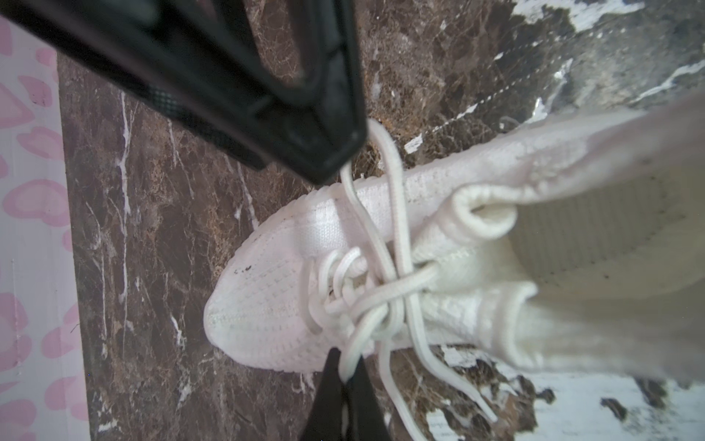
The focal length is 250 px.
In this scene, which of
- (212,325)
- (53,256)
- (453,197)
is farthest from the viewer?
(53,256)

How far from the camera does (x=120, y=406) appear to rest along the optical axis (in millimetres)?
251

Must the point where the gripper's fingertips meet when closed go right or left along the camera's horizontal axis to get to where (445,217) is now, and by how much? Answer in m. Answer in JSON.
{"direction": "right", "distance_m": 0.029}

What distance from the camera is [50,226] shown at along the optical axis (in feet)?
1.034

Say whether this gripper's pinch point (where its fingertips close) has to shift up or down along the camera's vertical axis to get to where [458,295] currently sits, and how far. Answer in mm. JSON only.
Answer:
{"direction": "up", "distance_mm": 31}

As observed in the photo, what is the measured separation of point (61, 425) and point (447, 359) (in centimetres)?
43.6

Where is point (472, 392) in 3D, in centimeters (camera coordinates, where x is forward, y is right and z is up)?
(12.6, 6.6, -8.2)

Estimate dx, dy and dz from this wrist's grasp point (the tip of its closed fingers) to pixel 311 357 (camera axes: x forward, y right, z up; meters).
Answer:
(0.030, -0.015, -0.013)

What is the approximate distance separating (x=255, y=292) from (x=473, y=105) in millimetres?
158

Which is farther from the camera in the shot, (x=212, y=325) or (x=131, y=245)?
(x=131, y=245)

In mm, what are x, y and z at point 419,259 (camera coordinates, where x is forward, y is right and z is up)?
(74, 23, -11)

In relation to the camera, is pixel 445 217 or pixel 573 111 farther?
pixel 573 111

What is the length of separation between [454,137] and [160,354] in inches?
11.52

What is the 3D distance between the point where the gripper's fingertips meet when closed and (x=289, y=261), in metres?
0.061

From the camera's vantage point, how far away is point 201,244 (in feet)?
0.687

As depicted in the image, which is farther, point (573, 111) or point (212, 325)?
point (212, 325)

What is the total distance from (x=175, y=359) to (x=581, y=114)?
0.321 metres

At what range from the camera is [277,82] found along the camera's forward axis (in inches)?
1.49

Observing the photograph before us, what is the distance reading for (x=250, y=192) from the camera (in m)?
0.189

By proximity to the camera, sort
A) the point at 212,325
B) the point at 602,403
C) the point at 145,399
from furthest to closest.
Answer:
the point at 145,399 > the point at 212,325 > the point at 602,403

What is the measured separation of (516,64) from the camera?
12.4 cm

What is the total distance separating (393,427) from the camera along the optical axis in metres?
0.143

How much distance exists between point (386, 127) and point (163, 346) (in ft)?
0.853

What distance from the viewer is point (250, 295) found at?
5.99 inches

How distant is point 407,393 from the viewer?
0.460ft

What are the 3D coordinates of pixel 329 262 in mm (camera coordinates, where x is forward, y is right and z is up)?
(110, -6, -18)

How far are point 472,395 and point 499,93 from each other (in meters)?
0.145
